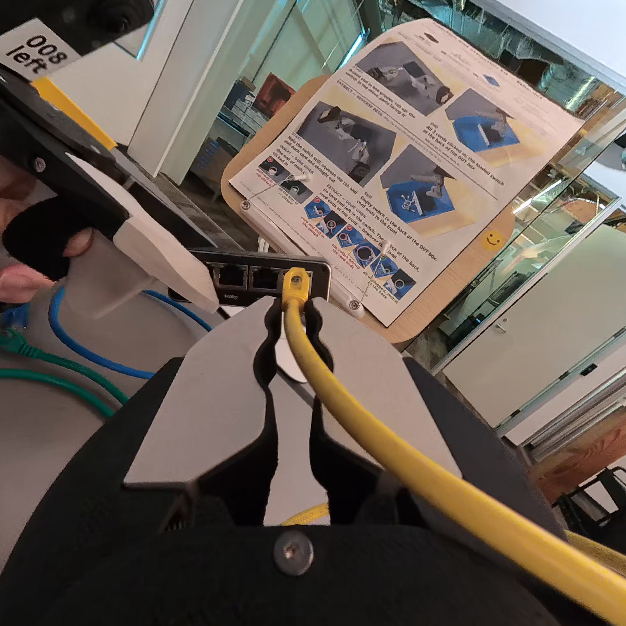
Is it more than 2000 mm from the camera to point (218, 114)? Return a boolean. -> true
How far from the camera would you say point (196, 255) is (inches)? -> about 6.6 in
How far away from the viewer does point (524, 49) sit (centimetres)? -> about 292.7 cm
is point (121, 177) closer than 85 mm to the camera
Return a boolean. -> false
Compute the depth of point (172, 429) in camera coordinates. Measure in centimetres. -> about 7.2 cm
